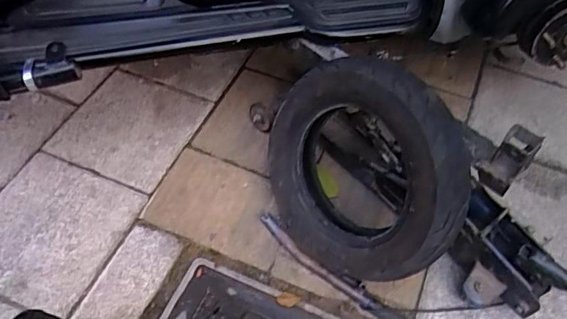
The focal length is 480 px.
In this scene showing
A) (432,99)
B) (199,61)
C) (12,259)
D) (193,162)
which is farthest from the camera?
(199,61)

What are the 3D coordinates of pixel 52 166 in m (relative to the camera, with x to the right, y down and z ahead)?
(-0.426, 0.013, 0.891)

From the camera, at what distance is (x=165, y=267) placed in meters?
0.798

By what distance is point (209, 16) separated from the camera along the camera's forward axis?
77.3 cm

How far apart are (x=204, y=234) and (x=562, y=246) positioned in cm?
62.0

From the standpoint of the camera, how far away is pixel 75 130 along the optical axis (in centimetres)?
94.2

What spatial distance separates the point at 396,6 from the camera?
79.1 cm

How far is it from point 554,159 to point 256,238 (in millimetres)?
602

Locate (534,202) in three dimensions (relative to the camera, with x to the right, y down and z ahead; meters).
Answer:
(0.465, 0.079, 0.874)

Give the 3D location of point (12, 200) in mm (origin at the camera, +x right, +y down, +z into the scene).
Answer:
(-475, 73, 851)

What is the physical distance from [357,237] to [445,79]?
0.499 metres

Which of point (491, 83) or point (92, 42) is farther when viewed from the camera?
point (491, 83)

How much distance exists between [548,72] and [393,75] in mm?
620

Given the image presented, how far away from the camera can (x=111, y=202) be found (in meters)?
0.854

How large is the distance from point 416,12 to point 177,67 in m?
0.529

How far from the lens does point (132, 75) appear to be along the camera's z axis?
1.033 m

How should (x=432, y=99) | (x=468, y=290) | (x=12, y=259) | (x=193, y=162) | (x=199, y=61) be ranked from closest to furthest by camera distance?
(x=432, y=99) < (x=468, y=290) < (x=12, y=259) < (x=193, y=162) < (x=199, y=61)

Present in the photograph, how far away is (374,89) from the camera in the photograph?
0.628 metres

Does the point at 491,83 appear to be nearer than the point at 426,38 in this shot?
No

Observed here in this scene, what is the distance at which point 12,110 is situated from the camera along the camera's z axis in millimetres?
960

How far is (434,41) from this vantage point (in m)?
0.847

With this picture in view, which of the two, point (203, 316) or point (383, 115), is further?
point (203, 316)

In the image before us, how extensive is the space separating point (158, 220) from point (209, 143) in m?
0.184
